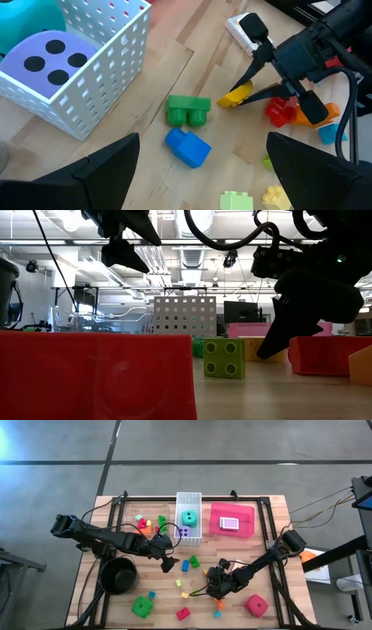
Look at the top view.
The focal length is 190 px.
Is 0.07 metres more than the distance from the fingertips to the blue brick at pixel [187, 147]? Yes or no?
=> no
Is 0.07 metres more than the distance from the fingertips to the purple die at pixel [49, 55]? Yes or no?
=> no
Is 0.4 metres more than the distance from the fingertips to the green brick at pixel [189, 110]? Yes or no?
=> yes
